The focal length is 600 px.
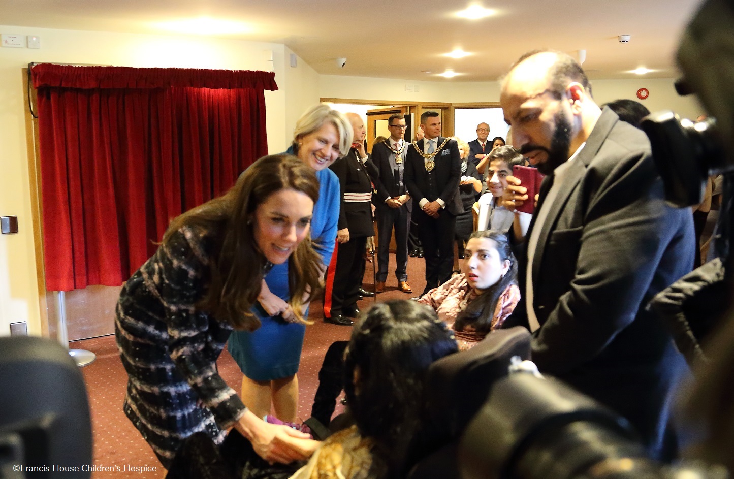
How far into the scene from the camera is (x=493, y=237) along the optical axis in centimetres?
264

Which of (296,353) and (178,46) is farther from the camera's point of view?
(178,46)

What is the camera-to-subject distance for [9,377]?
425 millimetres

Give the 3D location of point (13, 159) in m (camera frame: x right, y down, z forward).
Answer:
(-2.39, -0.54, 4.08)

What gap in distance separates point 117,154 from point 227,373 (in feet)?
5.85

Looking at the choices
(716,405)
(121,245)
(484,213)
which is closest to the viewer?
(716,405)

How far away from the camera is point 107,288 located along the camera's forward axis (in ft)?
14.6

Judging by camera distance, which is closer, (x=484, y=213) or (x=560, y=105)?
(x=560, y=105)

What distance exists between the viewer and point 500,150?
11.1 feet

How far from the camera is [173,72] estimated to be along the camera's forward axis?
4.27 meters

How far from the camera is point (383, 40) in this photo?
5.17 metres

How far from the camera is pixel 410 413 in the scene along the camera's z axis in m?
0.96

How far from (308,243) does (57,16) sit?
2.98 m

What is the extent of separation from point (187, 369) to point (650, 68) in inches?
307

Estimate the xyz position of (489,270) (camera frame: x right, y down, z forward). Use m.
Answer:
(0.53, 0.13, 2.59)

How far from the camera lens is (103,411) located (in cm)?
313

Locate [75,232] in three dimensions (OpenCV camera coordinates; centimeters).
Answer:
(-200, -5, 413)

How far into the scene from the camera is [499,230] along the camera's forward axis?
290 cm

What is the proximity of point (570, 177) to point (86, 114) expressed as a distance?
3.75m

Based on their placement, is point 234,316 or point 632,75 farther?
point 632,75

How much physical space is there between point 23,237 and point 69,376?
4288mm

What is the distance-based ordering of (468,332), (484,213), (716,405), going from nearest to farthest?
(716,405), (468,332), (484,213)

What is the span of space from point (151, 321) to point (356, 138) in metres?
3.41
